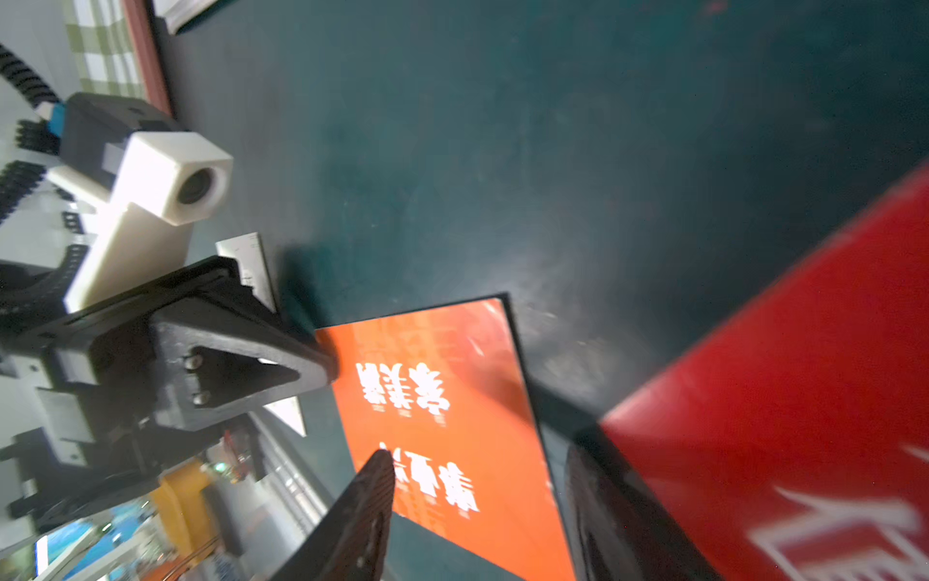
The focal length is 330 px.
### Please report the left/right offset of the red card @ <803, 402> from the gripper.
It's 6.4cm to the right.

